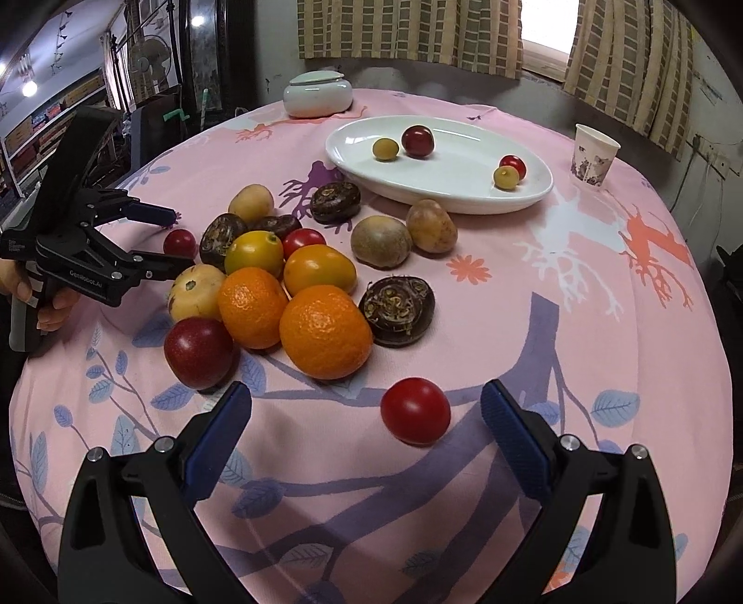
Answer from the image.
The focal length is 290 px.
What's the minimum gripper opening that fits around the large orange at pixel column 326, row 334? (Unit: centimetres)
3.8
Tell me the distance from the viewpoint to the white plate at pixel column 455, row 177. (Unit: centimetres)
27.5
